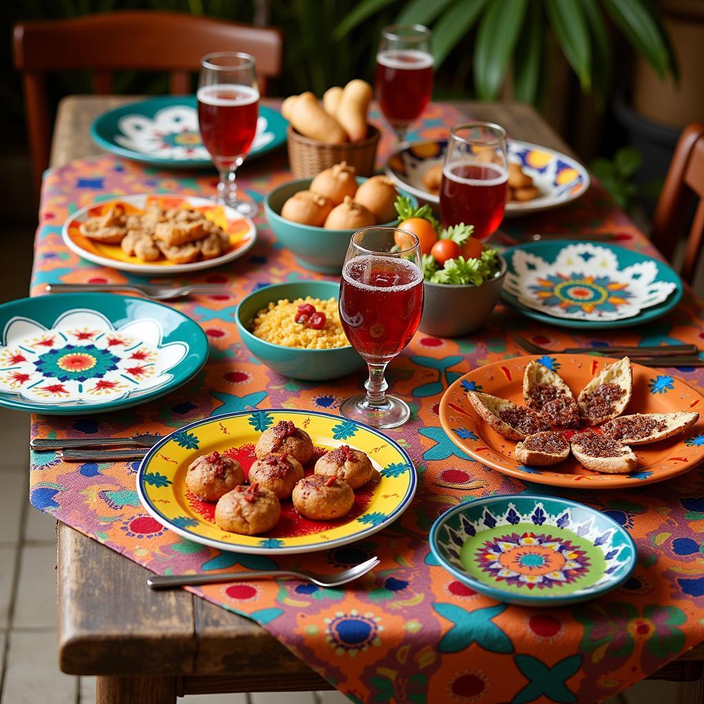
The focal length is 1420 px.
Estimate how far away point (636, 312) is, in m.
1.658
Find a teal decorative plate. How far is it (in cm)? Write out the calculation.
Position in the image: (533, 549)
Edge pixels: (431, 537), (635, 560)
Size in the image = √((635 − 431)² + (560 − 537)²) = 205 px
Real size ≈ 17.8 cm
Depth = focal length × real size / size in the image = 1420 × 17.8 / 205 = 123.3 cm
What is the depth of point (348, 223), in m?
1.724
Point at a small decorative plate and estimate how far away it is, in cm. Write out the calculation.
Position in the image: (291, 524)
Edge pixels: (137, 480), (415, 485)
Size in the image = √((415 − 137)² + (485 − 480)²) = 278 px
Real size ≈ 25.3 cm
Depth = focal length × real size / size in the image = 1420 × 25.3 / 278 = 129.2 cm
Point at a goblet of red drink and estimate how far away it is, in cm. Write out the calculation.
Position in the image: (380, 314)
Edge pixels: (375, 427), (384, 228)
Size in the image = √((384 − 375)² + (427 − 228)²) = 199 px
Real size ≈ 19.4 cm
Depth = focal length × real size / size in the image = 1420 × 19.4 / 199 = 138.4 cm
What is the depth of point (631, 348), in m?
1.590
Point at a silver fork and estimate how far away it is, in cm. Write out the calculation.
Position in the image: (262, 575)
Edge pixels: (146, 581), (379, 562)
Size in the image = √((379 − 146)² + (581 − 562)²) = 234 px
Real size ≈ 19.7 cm
Depth = focal length × real size / size in the image = 1420 × 19.7 / 234 = 119.5 cm
